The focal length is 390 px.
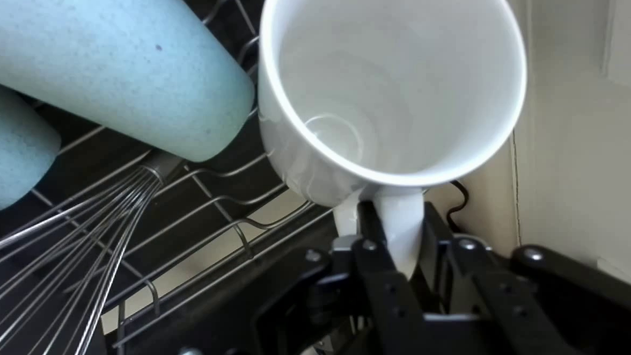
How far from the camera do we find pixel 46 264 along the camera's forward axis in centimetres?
29.1

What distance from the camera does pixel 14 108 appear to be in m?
0.203

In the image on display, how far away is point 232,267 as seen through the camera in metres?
0.328

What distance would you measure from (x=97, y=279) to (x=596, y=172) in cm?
39.3

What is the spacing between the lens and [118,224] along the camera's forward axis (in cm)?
29.9

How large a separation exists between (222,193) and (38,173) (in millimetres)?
131

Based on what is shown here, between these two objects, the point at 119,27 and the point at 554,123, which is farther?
the point at 554,123

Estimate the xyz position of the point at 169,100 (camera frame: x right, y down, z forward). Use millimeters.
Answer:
(-63, -33, 172)

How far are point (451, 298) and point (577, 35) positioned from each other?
0.704ft

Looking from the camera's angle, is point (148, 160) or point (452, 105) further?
point (148, 160)

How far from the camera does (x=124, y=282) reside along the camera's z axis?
329 millimetres

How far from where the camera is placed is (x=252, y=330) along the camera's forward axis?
3.52 inches

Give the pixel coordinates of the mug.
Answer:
(398, 89)

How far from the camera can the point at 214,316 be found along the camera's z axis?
0.095 meters

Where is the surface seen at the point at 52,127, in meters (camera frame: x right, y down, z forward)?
(-0.160, -0.031, 0.245)

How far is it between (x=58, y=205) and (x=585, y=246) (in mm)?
424

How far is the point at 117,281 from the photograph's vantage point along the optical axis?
0.326 m
